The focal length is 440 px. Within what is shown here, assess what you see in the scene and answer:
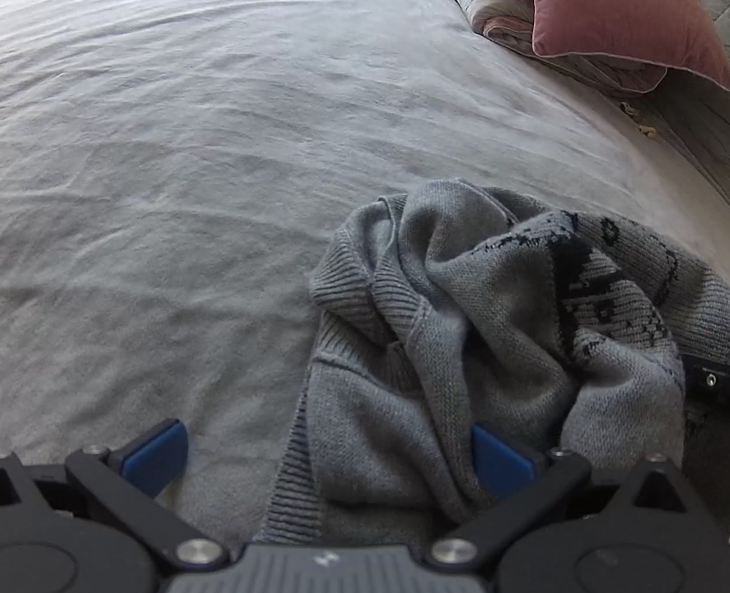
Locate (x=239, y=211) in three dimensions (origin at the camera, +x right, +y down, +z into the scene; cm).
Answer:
(-6.4, -4.5, 21.5)

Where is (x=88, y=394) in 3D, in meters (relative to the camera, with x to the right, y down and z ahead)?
(-0.100, 0.035, 0.132)

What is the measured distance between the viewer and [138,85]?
0.892 ft

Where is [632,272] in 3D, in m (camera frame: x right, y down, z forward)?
(0.119, -0.012, 0.167)

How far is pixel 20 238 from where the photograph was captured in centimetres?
16.1

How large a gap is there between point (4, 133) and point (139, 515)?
0.936 ft

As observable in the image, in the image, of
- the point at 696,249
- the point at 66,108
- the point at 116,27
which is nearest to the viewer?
the point at 66,108

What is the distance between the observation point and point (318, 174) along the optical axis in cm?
25.8

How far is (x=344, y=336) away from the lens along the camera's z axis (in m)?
0.17

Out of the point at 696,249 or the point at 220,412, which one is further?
the point at 696,249

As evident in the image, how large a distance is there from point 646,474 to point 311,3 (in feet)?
2.28

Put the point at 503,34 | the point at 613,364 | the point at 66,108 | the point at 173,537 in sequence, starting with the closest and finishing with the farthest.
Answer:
1. the point at 173,537
2. the point at 613,364
3. the point at 66,108
4. the point at 503,34

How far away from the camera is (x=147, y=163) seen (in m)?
0.22

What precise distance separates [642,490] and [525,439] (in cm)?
6.5

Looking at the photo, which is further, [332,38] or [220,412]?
[332,38]

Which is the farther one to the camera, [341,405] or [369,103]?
[369,103]

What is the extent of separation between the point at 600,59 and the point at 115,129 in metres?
0.96

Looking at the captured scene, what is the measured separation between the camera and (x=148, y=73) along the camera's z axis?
28.9 cm

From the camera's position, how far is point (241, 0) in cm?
48.1

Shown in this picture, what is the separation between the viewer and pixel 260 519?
0.13 m

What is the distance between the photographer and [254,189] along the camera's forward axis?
23.1 cm

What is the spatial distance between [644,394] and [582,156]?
42.5cm

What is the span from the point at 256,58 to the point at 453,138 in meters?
0.19
